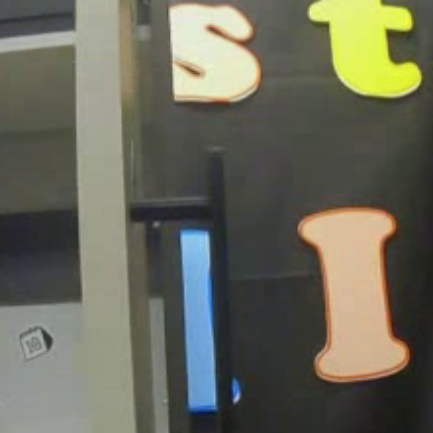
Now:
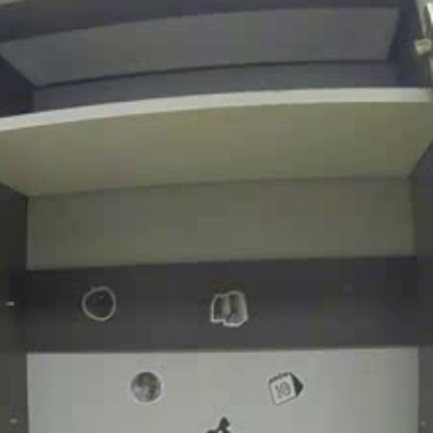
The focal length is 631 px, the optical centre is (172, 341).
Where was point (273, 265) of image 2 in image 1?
[17, 220]
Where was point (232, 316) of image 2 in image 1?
out of view
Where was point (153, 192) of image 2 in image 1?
out of view
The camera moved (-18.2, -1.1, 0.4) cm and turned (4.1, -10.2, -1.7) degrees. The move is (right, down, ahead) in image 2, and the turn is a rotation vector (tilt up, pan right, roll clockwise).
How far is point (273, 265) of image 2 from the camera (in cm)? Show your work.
In image 1: (17, 220)
Lens distortion: too large to triangulate
Depth by eye: about 80.0 cm
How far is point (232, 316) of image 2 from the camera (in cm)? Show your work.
In image 1: out of view, so can't triangulate
Depth by eye: about 80.9 cm
